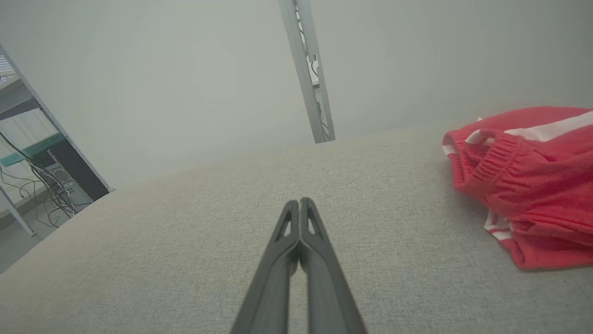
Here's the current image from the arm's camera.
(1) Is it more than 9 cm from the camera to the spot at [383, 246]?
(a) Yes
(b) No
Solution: (a)
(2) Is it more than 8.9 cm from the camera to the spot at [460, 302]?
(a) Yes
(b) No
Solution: (a)
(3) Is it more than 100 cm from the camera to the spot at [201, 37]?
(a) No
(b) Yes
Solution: (a)
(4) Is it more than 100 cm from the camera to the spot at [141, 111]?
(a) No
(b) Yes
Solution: (a)
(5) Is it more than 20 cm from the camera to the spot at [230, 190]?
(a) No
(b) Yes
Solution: (b)
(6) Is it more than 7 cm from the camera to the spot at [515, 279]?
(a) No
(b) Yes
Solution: (b)
